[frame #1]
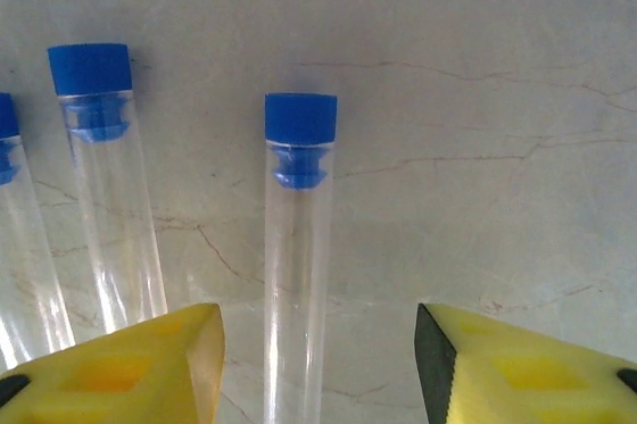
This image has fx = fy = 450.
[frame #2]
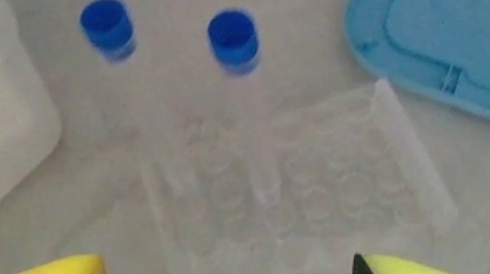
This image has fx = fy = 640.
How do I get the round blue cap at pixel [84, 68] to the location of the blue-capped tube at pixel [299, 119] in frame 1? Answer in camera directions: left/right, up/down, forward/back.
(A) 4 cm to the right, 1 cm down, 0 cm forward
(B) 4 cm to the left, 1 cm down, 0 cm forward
(A) 4 cm to the right, 1 cm down, 0 cm forward
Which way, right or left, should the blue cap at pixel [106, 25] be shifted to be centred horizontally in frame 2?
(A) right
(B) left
(A) right
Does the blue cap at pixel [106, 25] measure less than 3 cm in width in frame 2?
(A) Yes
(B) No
(A) Yes
